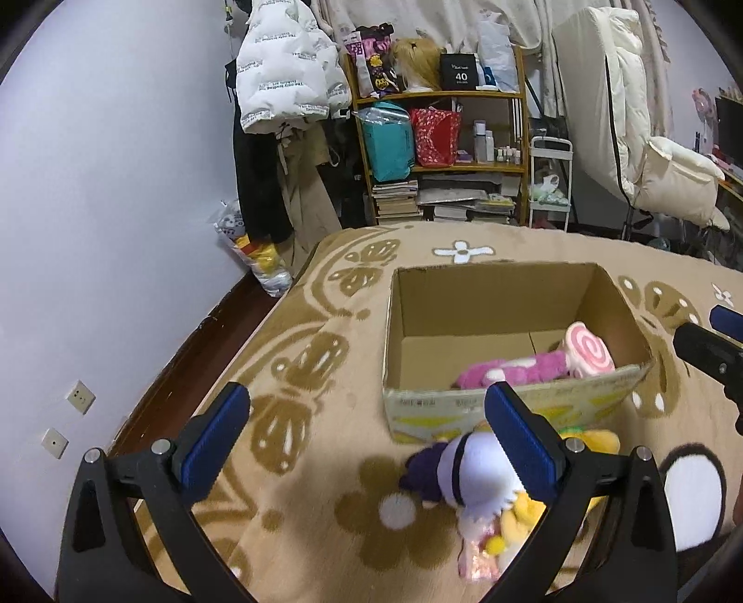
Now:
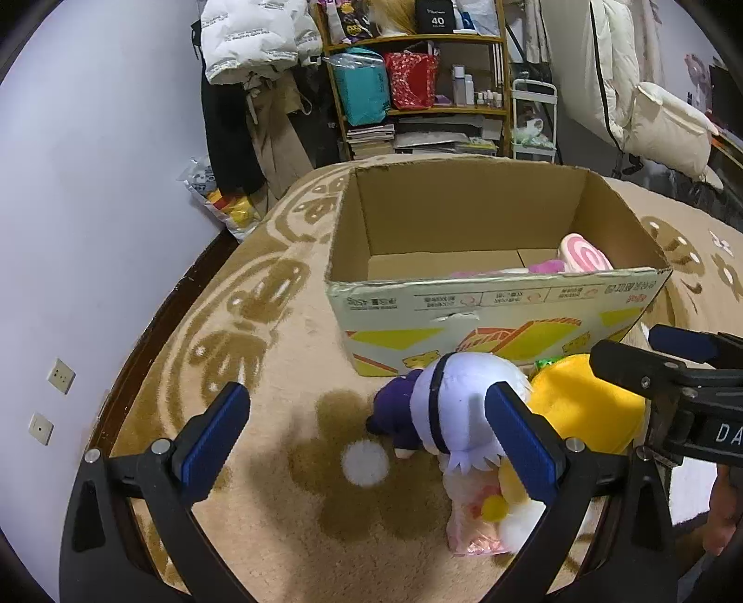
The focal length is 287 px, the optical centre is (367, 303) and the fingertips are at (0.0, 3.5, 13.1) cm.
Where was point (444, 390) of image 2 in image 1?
[464, 462]
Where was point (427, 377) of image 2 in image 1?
[452, 452]
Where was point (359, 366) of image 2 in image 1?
[395, 436]
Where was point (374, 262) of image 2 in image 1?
[406, 344]
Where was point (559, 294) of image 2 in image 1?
[555, 393]
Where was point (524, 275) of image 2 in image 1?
[530, 374]
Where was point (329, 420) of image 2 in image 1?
[369, 478]
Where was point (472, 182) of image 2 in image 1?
[495, 282]
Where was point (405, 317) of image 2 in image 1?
[438, 410]
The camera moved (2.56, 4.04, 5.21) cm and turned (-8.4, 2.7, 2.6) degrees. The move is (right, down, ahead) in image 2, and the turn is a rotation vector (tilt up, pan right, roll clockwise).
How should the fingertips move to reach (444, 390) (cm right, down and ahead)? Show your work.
In image 1: (464, 462)
Lens distortion: too large to triangulate
Estimated depth: about 14.6 cm
Right of the camera: about 4.1 cm
Down from the camera: about 4.7 cm
Offset = (right, down, depth) - fingertips = (4.1, 4.7, 14.6) - (0.0, 3.5, 13.1) = (4.1, 1.2, 1.5) cm
Would closing now pinch that exact spot? maybe
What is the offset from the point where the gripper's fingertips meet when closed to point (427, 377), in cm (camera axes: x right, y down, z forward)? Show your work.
In image 1: (452, 452)
Lens distortion: too large to triangulate
Estimated depth: about 16.0 cm
Right of the camera: about 3.5 cm
Down from the camera: about 4.3 cm
Offset = (right, down, depth) - fingertips = (3.5, 4.3, 16.0) - (0.0, 3.5, 13.1) = (3.5, 0.8, 2.9) cm
Would closing now pinch that exact spot? no
